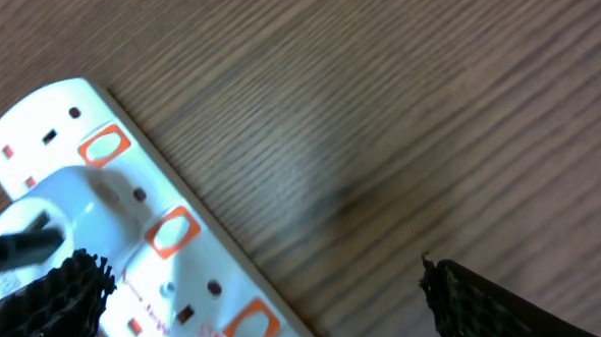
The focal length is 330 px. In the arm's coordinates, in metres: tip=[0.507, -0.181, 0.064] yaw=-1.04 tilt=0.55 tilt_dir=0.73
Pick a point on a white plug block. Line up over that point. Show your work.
White plug block: at (71, 212)
Going straight down, the gripper lands at: (290, 239)
Error right in the image ~ -0.079 m
Error up in the image ~ 0.016 m
Image right, in the arm's axes = (cos(yaw), sin(yaw)) = (cos(-1.04), sin(-1.04)) = (0.506, -0.862)
Image up, in the arm's axes = (-sin(yaw), cos(yaw)) = (0.862, 0.506)
Move = error right * image right + error up * image up = -0.079 * (0.506, -0.862) + 0.016 * (0.862, 0.506) = (-0.026, 0.076) m
Goal = tip + move = (0.507, -0.181) + (-0.026, 0.076) = (0.481, -0.105) m
Distance to move = sqrt((-0.026)**2 + 0.076**2) = 0.080 m
Lined up to begin with (within 0.02 m)? 0.080 >= 0.02, so no
